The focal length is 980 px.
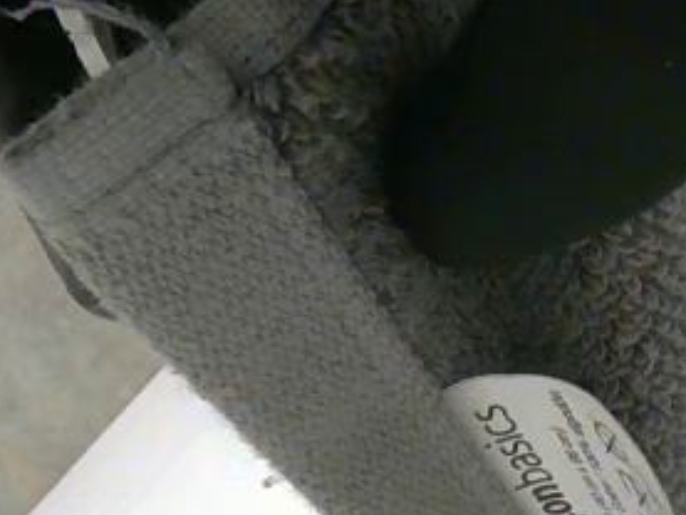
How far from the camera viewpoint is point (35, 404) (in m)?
0.634

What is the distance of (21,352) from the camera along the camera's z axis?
0.627 m

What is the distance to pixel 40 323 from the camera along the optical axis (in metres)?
0.627

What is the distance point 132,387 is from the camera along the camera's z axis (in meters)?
0.646

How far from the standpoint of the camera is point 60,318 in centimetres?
63.0

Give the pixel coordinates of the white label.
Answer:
[583,493]

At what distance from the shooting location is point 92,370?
64.0 cm
